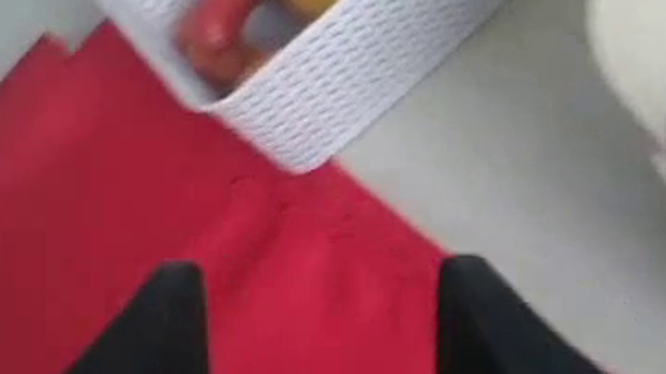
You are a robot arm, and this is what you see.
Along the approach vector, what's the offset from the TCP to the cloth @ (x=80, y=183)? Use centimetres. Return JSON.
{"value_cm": 36.1}
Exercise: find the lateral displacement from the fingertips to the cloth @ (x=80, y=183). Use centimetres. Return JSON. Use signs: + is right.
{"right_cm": -12.6}
